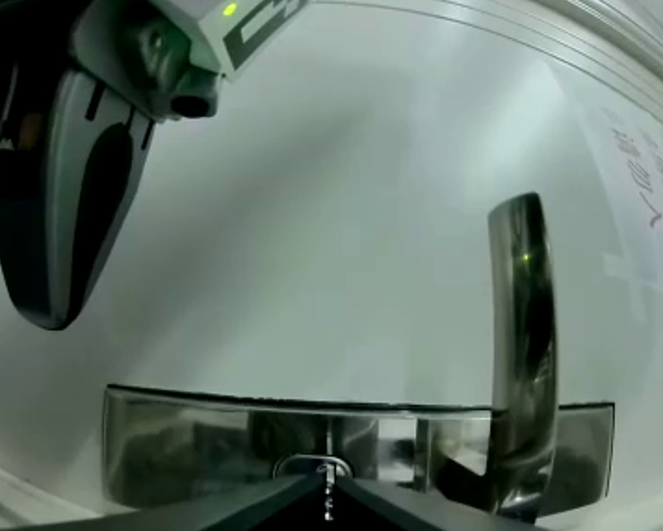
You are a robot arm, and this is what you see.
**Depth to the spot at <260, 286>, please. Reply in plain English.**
From the viewpoint of this photo, the spot at <260, 286> is 16.1 centimetres away.

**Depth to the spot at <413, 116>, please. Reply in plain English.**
From the viewpoint of this photo, the spot at <413, 116> is 21.2 centimetres away.

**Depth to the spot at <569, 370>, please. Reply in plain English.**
From the viewpoint of this photo, the spot at <569, 370> is 13.9 centimetres away.

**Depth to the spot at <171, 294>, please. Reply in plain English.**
From the viewpoint of this photo, the spot at <171, 294> is 16.0 centimetres away.

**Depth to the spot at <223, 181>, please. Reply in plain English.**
From the viewpoint of this photo, the spot at <223, 181> is 18.7 centimetres away.

